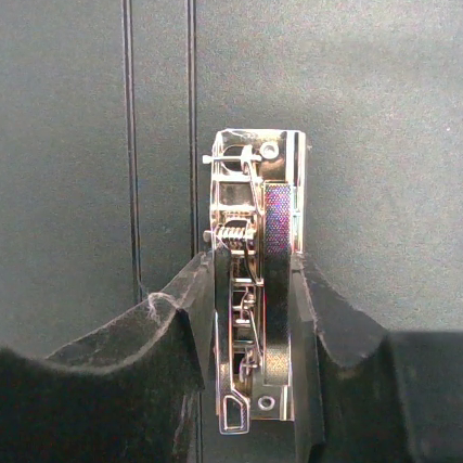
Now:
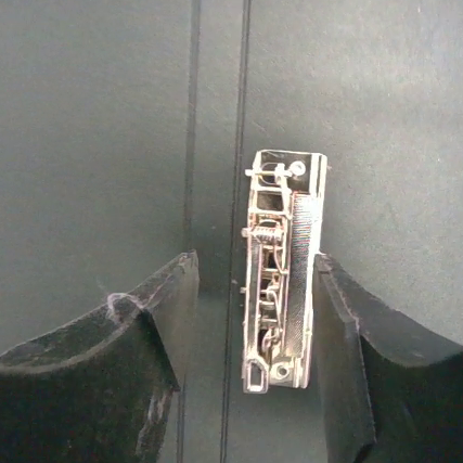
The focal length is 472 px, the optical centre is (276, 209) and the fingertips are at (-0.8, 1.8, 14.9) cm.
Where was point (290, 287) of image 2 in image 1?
[267, 300]
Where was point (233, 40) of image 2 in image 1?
out of view
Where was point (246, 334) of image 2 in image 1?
[219, 363]
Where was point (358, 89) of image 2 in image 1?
[340, 44]
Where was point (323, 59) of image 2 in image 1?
[293, 7]
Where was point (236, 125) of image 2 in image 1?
[188, 100]
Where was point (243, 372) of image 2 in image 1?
[218, 409]
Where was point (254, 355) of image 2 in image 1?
[229, 388]
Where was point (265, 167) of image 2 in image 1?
[227, 151]
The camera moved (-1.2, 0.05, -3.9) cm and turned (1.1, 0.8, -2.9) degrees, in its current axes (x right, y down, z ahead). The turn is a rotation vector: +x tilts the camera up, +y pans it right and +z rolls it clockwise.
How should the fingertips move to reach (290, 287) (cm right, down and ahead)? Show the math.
In image 1: (267, 300)
Lens distortion: small
Corrected for the turn = (267, 300) rotated by (-1.1, -0.8, 2.9) degrees = (256, 309)
Disparity in x = 256 - 290 = -34 px
Pixels from centre = 256 - 276 = -20 px
Depth = (focal length * move right - pixels from centre * move ahead) / disparity = (472 * (-1.2) - (-20) * (-3.9)) / (-34) = (-566.4 - 78) / (-34) = -644.4 / (-34) = 19.0 cm
Right of the camera = (x - centre x) * depth / focal length = (290 - 276) * 19.0 / 472 = 0.6 cm
Down from the camera = (y - centre y) * depth / focal length = (287 - 209) * 19.0 / 472 = 3.1 cm
From the fingertips = (right, down, depth) - fingertips = (0.6, 3.1, 19.0) - (-0.8, 1.8, 14.9) = (1.4, 1.3, 4.1) cm
Is that point where the fingertips would close? no
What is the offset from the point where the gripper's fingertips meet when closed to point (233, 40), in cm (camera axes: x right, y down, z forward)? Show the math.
In image 1: out of view, so can't triangulate
Estimated depth: about 17.9 cm
Right of the camera = (x - centre x) * depth / focal length = (233 - 276) * 17.9 / 472 = -1.6 cm
Down from the camera = (y - centre y) * depth / focal length = (40 - 209) * 17.9 / 472 = -6.4 cm
From the fingertips = (right, down, depth) - fingertips = (-1.6, -6.4, 17.9) - (-0.8, 1.8, 14.9) = (-0.8, -8.2, 3.0) cm
Is that point where the fingertips would close? no
